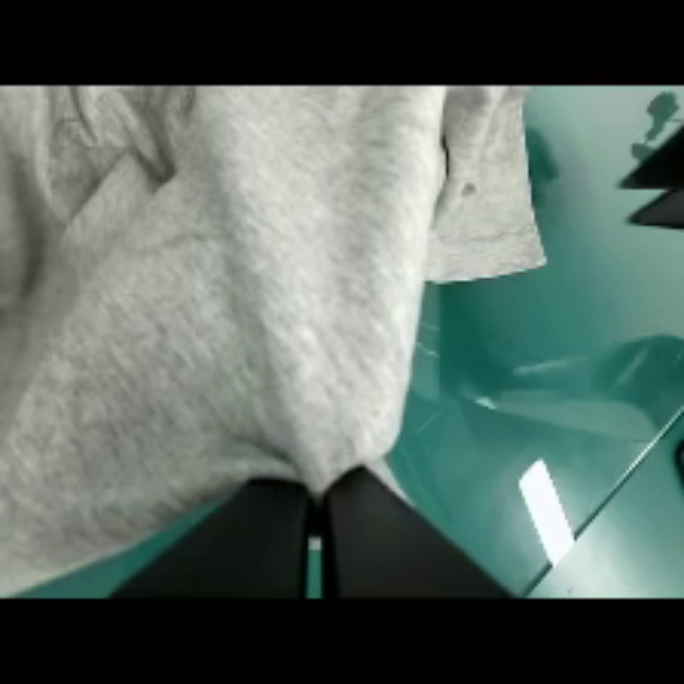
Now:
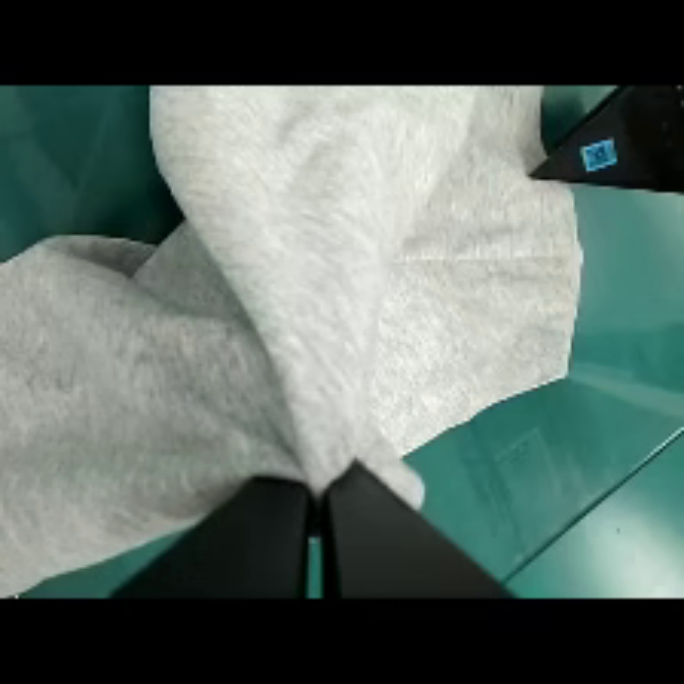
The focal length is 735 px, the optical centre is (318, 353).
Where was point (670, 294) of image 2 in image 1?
[609, 331]
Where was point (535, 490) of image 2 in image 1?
[486, 563]
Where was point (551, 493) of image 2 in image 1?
[501, 563]
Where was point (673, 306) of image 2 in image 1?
[613, 343]
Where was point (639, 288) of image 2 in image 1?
[579, 328]
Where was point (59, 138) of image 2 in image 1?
out of view
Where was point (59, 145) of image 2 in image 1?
out of view
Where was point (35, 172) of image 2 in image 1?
out of view
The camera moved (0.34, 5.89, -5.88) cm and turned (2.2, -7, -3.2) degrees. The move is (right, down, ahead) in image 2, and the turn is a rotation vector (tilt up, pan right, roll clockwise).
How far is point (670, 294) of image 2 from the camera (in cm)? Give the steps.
Match in image 1: (609, 331)
Lens distortion: small
Corrected for the turn = (609, 331) rotated by (-2.2, 7, 3.2) degrees = (719, 379)
Shift in y = 379 - 294 = 85 px
Pixels from centre = 379 - 353 = 26 px
Depth = (focal length * move down - pixels from centre * move ahead) / shift = (735 * 5.89 - 26 * (-5.88)) / 85 = (4329.15 - (-152.88)) / 85 = 4482.03 / 85 = 52.7 cm
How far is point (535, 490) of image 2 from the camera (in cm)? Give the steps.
Match in image 1: (486, 563)
Lens distortion: small
Corrected for the turn = (486, 563) rotated by (-2.2, 7, 3.2) degrees = (573, 614)
Shift in y = 614 - 490 = 124 px
Pixels from centre = 614 - 353 = 261 px
Depth = (focal length * move down - pixels from centre * move ahead) / shift = (735 * 5.89 - 261 * (-5.88)) / 124 = (4329.15 - (-1534.68)) / 124 = 5863.83 / 124 = 47.3 cm
